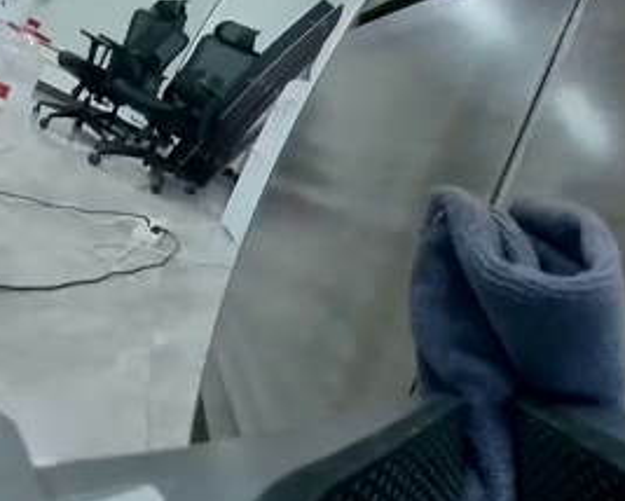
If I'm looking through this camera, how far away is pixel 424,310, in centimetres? 10.8 cm or so.
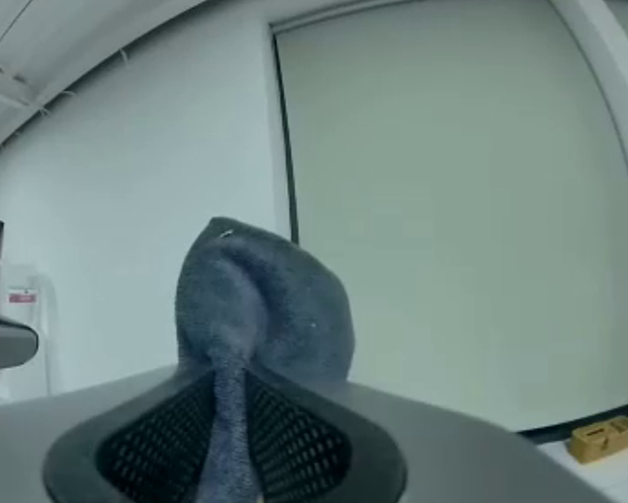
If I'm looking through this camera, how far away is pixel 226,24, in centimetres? 108.2 cm or so.
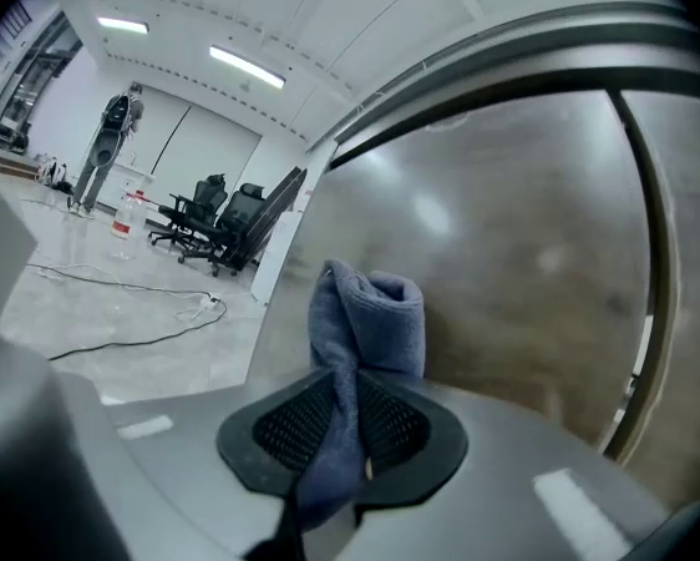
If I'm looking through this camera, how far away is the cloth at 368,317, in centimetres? 9.7 cm or so.
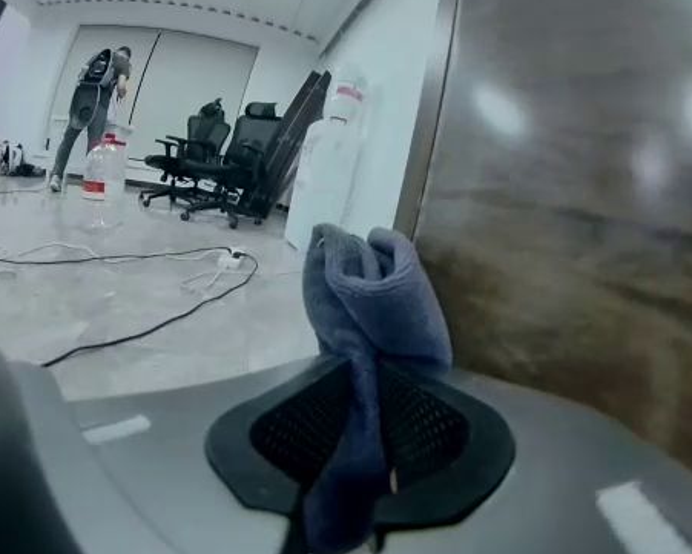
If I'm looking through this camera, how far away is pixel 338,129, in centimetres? 119.3 cm or so.
